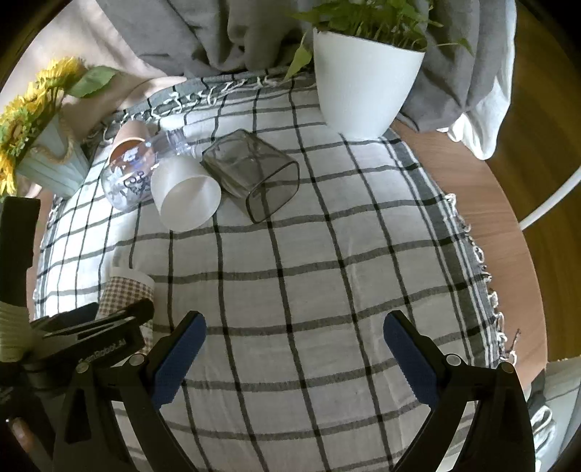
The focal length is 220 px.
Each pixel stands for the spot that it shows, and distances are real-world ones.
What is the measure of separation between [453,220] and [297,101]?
0.30 m

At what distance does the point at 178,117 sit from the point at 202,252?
11.10 inches

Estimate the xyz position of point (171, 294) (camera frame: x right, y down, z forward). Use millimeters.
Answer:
(-125, 46, 203)

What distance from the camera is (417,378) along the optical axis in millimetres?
69

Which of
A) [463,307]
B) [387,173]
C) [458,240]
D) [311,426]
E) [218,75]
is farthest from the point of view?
[218,75]

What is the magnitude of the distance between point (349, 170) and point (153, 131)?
0.35m

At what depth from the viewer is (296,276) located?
21.0cm

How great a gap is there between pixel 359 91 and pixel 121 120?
450mm

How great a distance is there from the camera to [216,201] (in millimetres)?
226

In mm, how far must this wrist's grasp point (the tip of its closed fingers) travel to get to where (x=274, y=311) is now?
73

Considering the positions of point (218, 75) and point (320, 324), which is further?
point (218, 75)

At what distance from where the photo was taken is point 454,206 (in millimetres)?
231

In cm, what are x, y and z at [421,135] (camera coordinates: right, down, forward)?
(21.7, -19.4, 29.8)

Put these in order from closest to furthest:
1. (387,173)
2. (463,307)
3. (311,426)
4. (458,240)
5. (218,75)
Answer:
1. (311,426)
2. (463,307)
3. (458,240)
4. (387,173)
5. (218,75)

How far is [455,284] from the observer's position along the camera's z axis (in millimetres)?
199

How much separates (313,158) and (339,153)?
37 mm

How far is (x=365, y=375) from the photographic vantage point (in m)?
0.17

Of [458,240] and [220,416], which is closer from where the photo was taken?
[220,416]

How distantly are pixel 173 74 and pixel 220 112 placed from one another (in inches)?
7.51

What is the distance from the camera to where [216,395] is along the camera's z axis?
165 mm

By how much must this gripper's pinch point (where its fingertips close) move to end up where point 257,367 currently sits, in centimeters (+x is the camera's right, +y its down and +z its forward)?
(-3.3, 6.8, 4.8)

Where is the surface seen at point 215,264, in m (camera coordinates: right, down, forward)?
(-0.078, 0.015, 0.215)

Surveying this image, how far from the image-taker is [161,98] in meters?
0.31

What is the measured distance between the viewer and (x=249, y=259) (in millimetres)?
217

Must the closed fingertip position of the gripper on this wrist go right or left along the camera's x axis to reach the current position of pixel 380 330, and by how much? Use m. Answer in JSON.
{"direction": "right", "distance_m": 0.079}

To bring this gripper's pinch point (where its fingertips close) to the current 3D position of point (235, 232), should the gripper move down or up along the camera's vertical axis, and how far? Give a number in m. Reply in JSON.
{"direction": "up", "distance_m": 0.055}

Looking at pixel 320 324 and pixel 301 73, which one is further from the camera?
pixel 301 73
